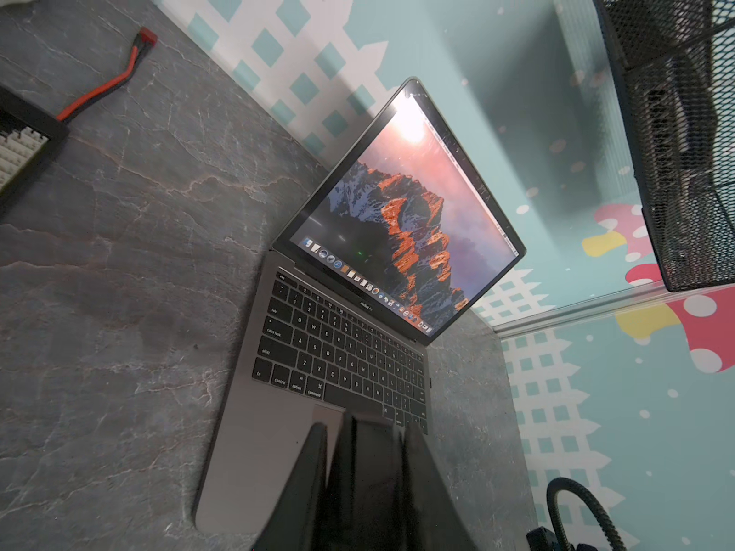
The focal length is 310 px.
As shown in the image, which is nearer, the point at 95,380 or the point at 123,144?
the point at 95,380

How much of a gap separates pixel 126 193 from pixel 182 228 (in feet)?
0.142

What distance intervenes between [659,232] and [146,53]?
1.887 ft

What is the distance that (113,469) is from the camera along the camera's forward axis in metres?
0.178

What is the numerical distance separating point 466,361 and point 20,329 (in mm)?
616

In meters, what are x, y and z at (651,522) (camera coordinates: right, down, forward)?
(0.515, 0.421, 0.578)

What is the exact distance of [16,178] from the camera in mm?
171

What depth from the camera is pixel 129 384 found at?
0.640 ft

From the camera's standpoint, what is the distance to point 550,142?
1.536ft

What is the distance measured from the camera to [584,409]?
0.713m

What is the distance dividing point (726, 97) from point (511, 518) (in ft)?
2.028

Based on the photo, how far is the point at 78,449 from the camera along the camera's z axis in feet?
0.554

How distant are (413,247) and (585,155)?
0.338m

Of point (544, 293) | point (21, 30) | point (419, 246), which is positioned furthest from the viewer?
point (544, 293)

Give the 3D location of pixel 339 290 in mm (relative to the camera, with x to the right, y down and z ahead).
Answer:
(-34, 16, 374)

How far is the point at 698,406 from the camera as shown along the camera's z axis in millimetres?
607

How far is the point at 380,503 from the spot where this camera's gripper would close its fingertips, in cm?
3.2

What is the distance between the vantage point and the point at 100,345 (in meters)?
0.190

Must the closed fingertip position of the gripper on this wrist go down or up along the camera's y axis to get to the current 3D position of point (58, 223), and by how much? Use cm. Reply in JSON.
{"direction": "up", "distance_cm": 7.9}

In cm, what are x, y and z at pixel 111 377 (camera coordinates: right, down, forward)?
(-15.9, 5.9, 18.9)

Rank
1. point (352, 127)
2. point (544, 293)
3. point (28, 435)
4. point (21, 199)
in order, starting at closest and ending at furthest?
point (28, 435), point (21, 199), point (352, 127), point (544, 293)

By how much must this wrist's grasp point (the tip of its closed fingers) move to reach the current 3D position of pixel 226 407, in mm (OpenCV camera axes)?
(-105, 44, 135)

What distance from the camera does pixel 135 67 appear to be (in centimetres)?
26.1

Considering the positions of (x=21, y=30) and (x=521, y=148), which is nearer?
(x=21, y=30)

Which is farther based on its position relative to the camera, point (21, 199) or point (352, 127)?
point (352, 127)

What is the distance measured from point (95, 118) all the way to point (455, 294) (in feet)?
1.389

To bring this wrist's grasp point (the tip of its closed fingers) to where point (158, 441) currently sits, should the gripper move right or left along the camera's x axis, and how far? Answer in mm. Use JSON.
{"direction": "left", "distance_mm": 133}
